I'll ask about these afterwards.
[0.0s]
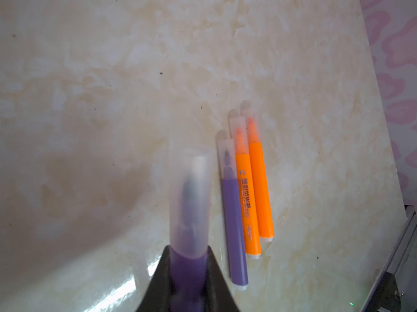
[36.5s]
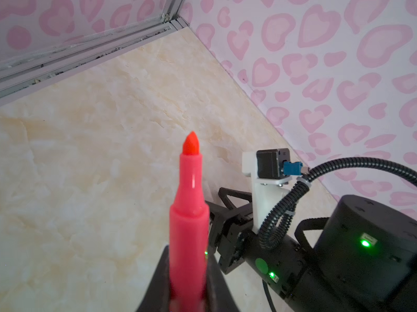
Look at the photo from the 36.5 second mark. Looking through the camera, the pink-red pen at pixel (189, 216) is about 6 centimetres away.
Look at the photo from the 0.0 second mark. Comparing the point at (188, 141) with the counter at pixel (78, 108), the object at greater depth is the point at (188, 141).
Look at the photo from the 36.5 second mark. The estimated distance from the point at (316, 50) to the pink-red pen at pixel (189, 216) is 51 centimetres.
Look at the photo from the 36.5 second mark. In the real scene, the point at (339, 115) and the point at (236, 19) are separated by 35 centimetres, point to point.
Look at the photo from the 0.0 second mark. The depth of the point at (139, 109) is 14 centimetres.
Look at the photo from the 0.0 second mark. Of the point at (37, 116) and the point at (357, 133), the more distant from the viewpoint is the point at (357, 133).
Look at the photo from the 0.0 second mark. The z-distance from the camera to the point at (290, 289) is 23 centimetres.
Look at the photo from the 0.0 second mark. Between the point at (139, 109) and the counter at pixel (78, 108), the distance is 4 centimetres.
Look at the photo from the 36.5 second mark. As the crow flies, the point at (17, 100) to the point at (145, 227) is 22 centimetres.
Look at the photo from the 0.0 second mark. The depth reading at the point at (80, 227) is 11 centimetres.
